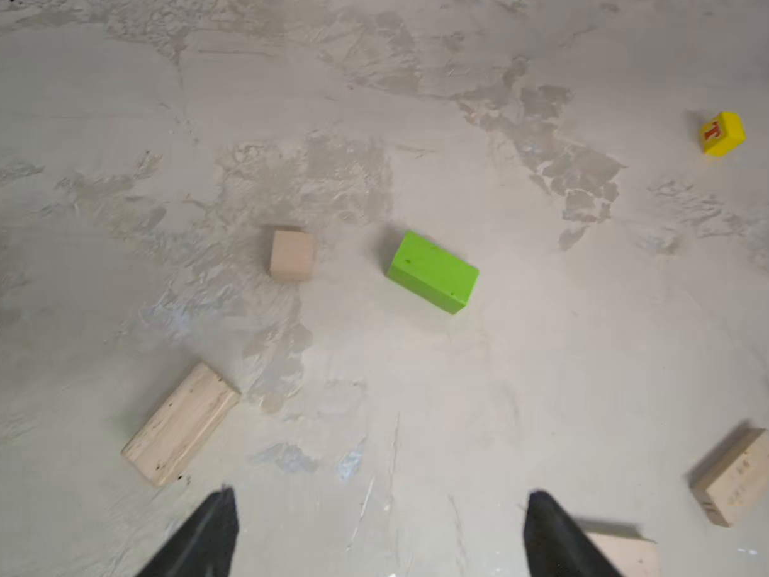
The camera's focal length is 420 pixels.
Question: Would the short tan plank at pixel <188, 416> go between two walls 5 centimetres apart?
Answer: yes

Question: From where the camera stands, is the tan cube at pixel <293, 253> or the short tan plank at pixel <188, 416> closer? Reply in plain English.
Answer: In the comparison between the tan cube at pixel <293, 253> and the short tan plank at pixel <188, 416>, the closer to the camera is the short tan plank.

